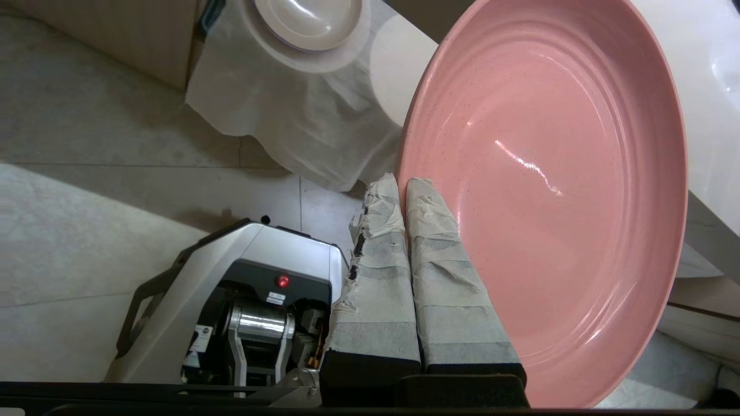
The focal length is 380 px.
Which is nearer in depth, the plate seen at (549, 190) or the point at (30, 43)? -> Pretty sure it's the plate seen at (549, 190).
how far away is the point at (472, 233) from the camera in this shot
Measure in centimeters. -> That's 17.5 cm.
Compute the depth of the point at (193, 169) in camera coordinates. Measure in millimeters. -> Depth: 1018 mm.
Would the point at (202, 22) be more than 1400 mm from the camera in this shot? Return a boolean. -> False
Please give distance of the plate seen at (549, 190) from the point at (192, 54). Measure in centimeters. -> Straight line: 70.8 cm.
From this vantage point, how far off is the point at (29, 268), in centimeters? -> It's about 87.0 cm away.
